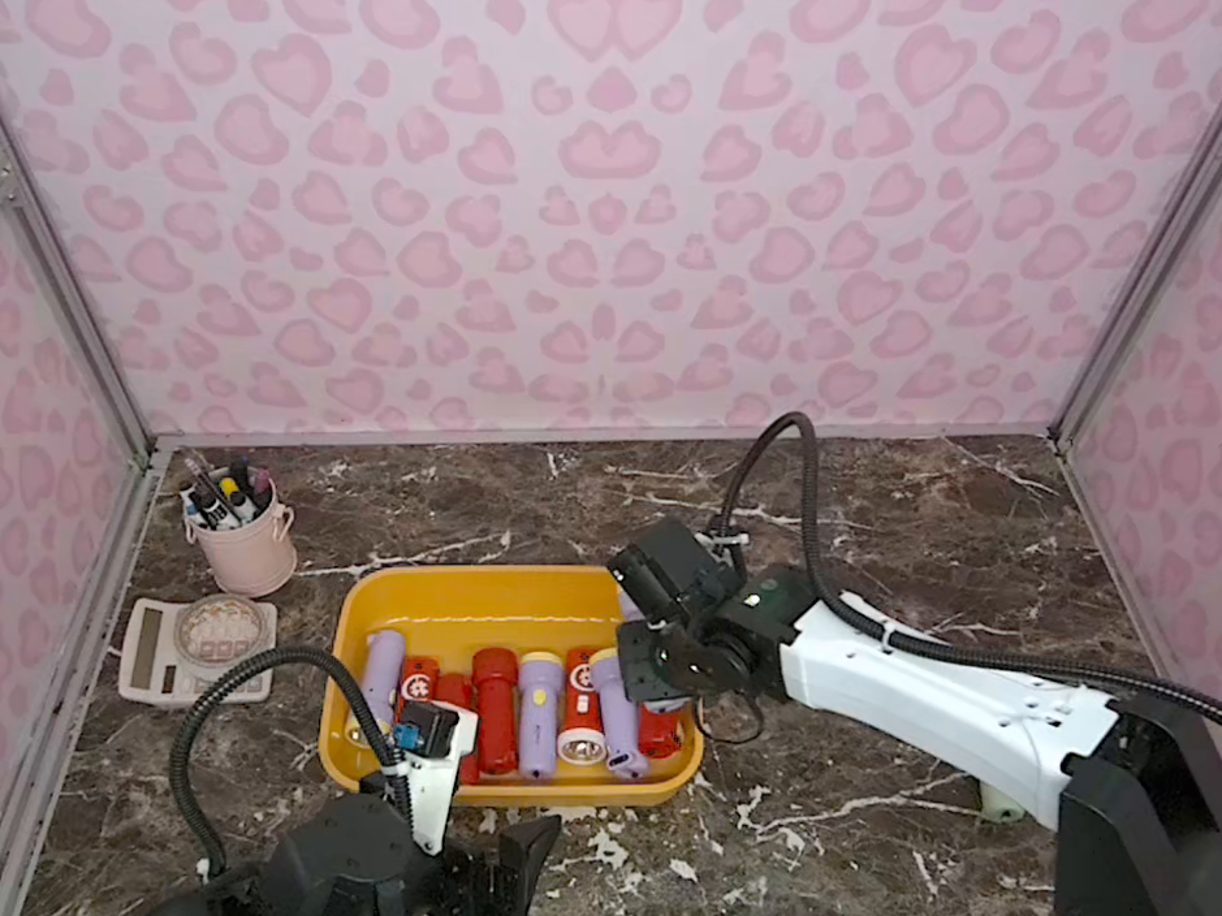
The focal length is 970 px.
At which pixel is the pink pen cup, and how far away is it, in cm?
(251, 558), 105.5 cm
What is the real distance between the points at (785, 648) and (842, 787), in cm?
40.5
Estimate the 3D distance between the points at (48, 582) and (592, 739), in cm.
64.0
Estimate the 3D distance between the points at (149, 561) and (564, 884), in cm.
60.3
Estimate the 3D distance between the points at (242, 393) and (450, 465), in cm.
27.6
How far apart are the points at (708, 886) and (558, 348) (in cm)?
62.7
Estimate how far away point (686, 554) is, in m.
0.685
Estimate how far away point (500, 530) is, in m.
1.143
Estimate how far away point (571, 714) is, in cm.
94.7
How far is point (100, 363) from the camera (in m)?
1.143
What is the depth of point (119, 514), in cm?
122.4
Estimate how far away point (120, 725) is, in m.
0.984
